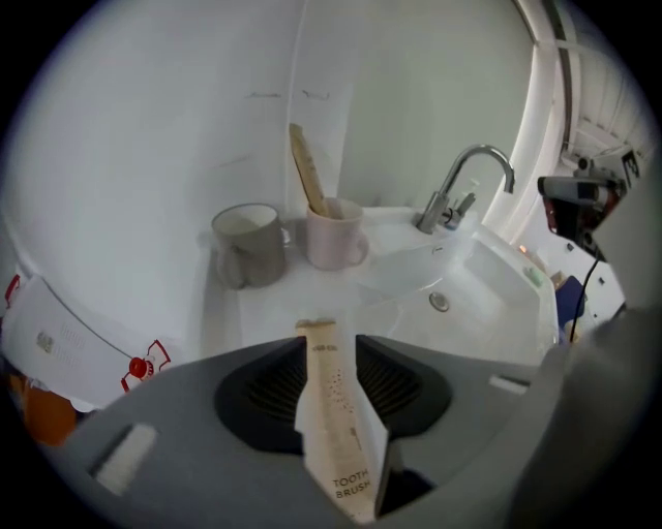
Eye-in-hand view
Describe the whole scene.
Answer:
A gripper holds a paper toothbrush packet in front of a white washbasin with a chrome tap. Beside the basin stand a grey mug and a pink mug, and the pink one has a similar packet standing in it. The walls around are pale, and some equipment with a dark cable is on the right.
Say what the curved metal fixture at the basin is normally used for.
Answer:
Running water into the sink
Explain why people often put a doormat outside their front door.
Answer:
It lets people wipe dirt and water off their shoes before they come inside.
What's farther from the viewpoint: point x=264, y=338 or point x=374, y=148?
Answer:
point x=374, y=148
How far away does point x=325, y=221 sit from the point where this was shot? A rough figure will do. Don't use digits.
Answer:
nineteen centimetres
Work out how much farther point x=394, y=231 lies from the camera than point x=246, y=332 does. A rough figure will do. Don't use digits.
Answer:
nineteen centimetres
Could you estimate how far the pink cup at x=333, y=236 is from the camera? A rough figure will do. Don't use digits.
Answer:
twenty centimetres
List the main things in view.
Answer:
There is a white sink with a chrome tap, a grey mug, a pink mug holding a paper packet, and another paper packet in a gripper.
